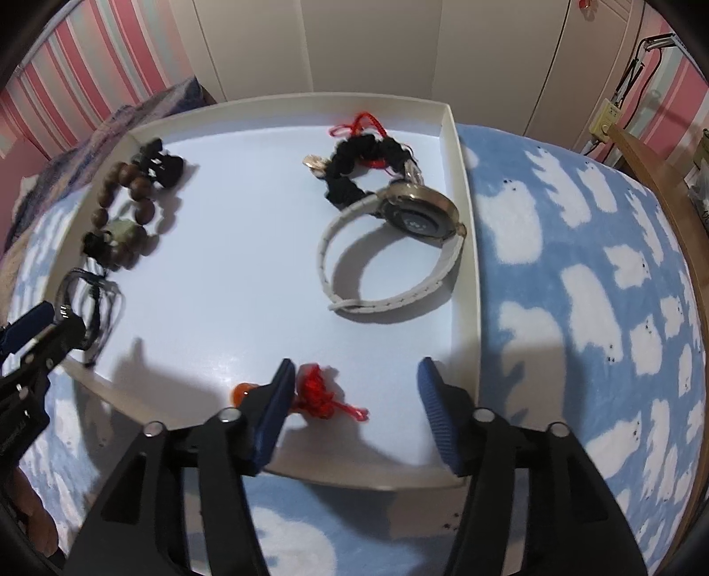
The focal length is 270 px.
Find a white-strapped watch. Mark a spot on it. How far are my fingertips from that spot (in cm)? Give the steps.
Where the fingertips would meet: pixel (357, 366), depth ≈ 12.9 cm
White-strapped watch: pixel (412, 207), depth ≈ 12.7 cm
Ahead = object depth - fingertip depth = 12.7 - 12.9 = -0.2 cm
Right of the fingertips ≈ 2.7 cm
Down from the fingertips ≈ -7.8 cm
Straight-line distance = √(ahead² + right² + down²) = √((-0.2)² + 2.7² + (-7.8)²) = 8.3 cm
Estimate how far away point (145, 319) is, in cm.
14.6
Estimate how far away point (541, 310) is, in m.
0.142
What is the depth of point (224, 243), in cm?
16.4
